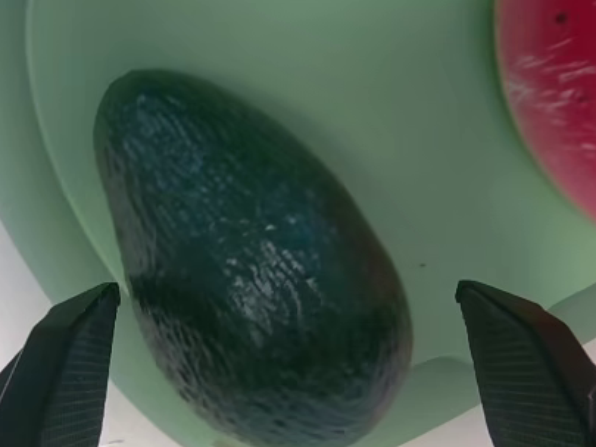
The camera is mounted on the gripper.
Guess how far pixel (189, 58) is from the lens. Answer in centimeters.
15.4

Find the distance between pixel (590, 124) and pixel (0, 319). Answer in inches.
6.5

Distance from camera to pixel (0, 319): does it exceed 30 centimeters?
no

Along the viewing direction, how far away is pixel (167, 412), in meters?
0.173

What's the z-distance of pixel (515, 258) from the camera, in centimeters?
19.5

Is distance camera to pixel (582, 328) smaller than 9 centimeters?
no

